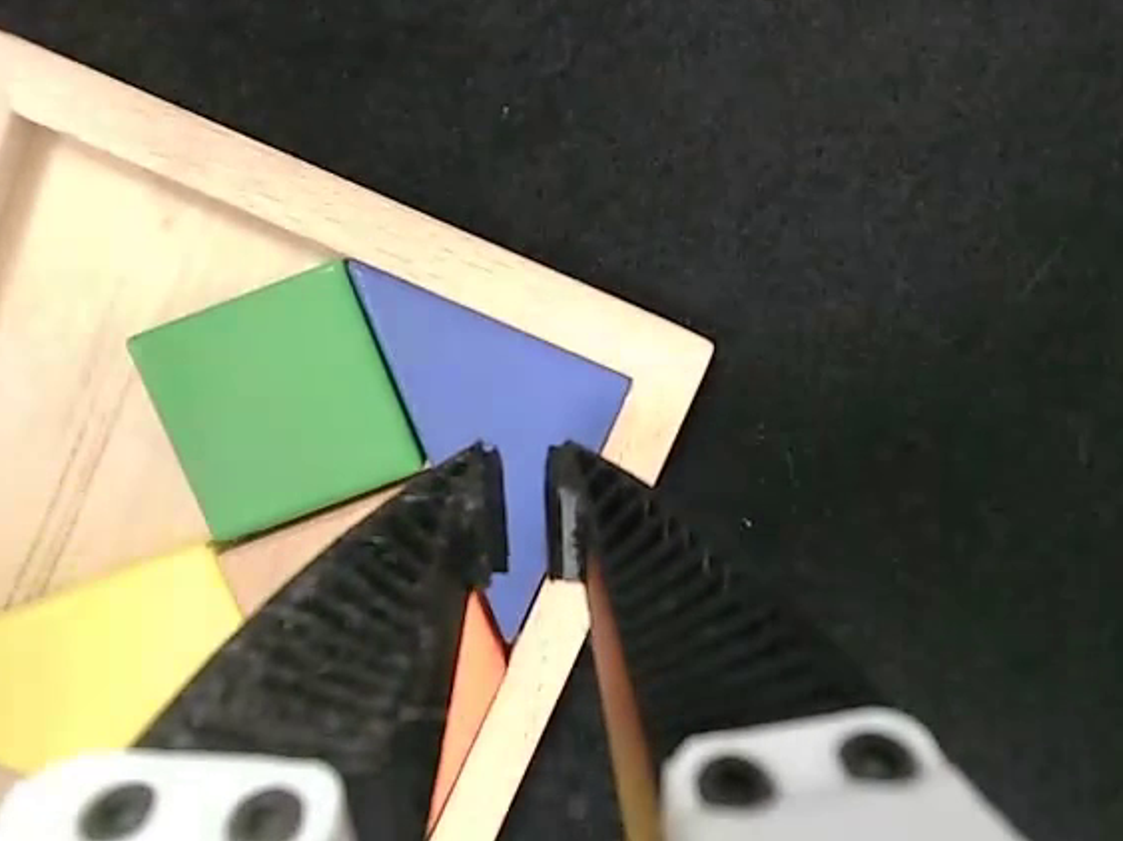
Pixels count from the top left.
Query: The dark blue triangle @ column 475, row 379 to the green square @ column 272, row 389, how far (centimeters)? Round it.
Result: 3 cm.
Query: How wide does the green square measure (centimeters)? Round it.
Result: 4 cm.
